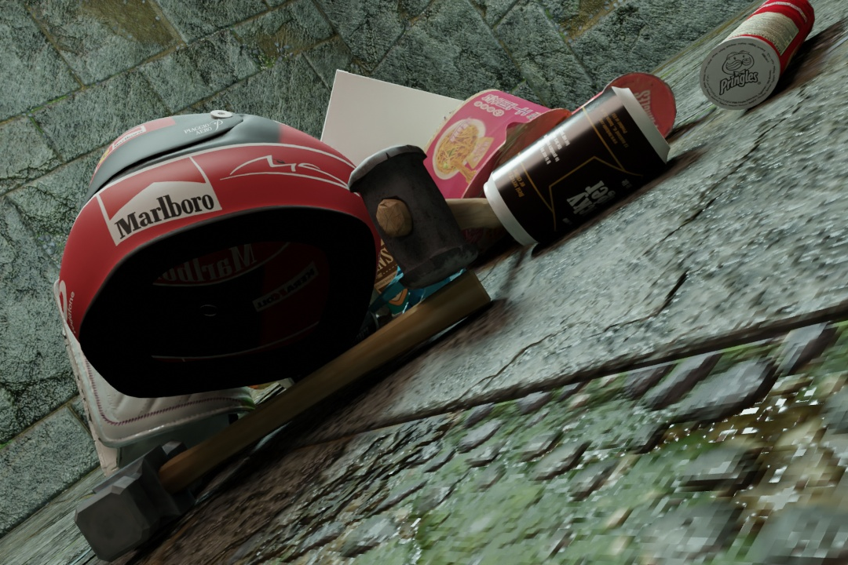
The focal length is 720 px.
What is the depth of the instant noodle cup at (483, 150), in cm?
74.4
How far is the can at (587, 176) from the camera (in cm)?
56.4
